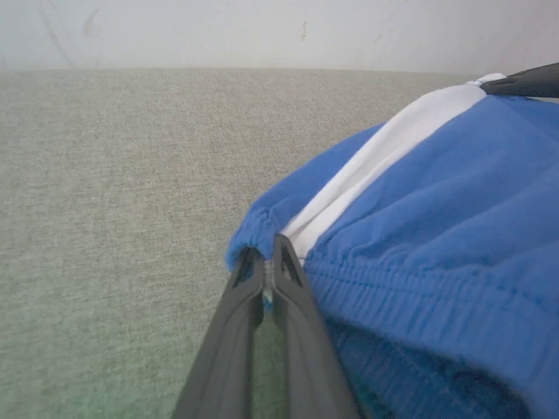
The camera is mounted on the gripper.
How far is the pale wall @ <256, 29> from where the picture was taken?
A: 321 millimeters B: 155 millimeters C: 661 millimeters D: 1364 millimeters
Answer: A
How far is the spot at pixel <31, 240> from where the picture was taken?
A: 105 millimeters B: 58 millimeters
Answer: A
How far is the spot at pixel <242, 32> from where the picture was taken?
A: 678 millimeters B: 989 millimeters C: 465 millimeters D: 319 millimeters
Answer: D
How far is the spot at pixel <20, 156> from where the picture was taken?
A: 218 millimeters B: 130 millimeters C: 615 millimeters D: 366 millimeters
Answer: B
